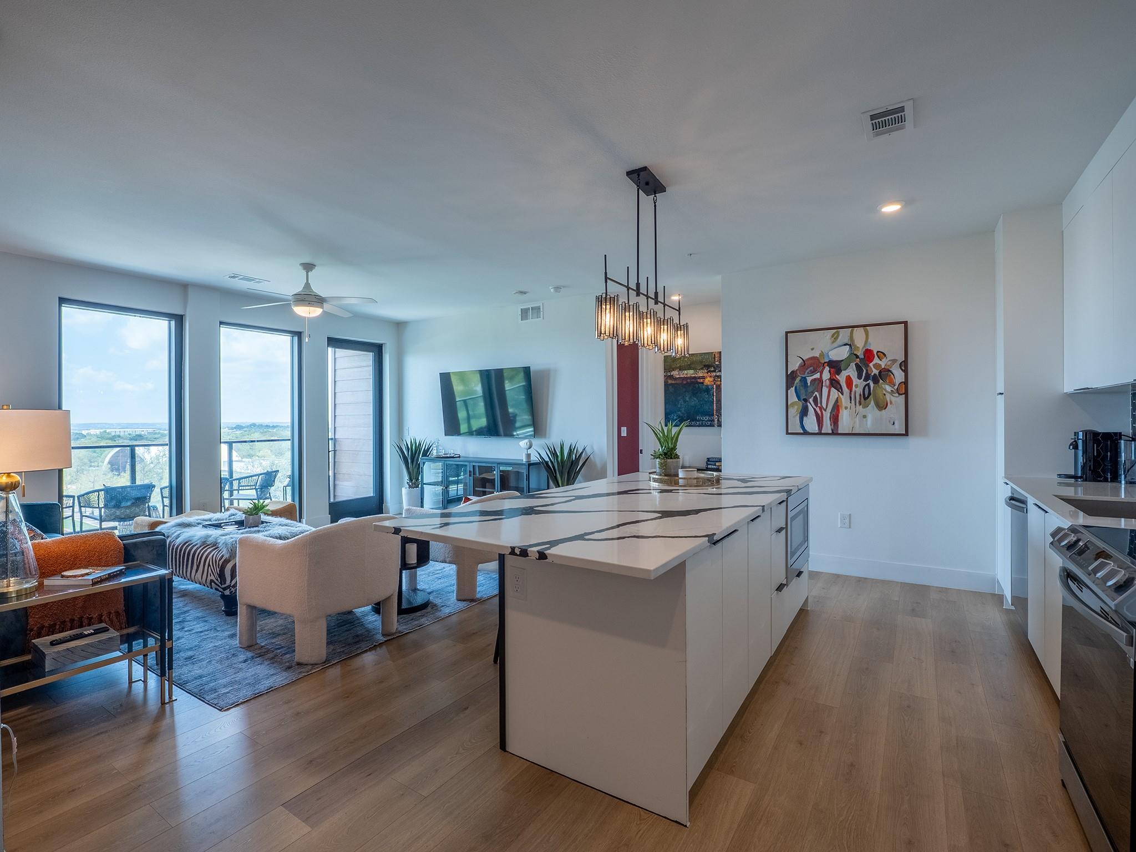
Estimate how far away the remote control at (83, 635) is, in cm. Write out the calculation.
Opposite edges: (49, 644), (108, 626)
Actual size across the line of sight: about 28.1 cm
Apparent size = sqrt((108 - 49)^2 + (644 - 626)^2) = 62 px
Focal length: about 530 px
Distance from the camera = focal length * actual size / apparent size = 530 * 28.1 / 62 = 240.2 cm
